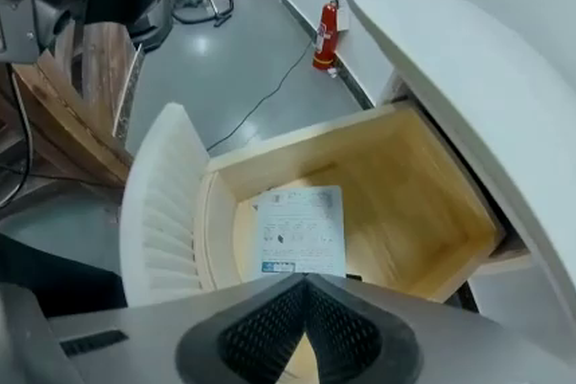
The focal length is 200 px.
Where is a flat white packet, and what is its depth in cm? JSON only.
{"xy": [301, 231], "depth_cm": 28.0}
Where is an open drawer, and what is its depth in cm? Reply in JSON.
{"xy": [438, 202], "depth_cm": 27.4}
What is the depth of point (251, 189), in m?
0.27
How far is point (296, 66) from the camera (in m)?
1.34
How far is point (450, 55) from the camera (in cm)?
9.6
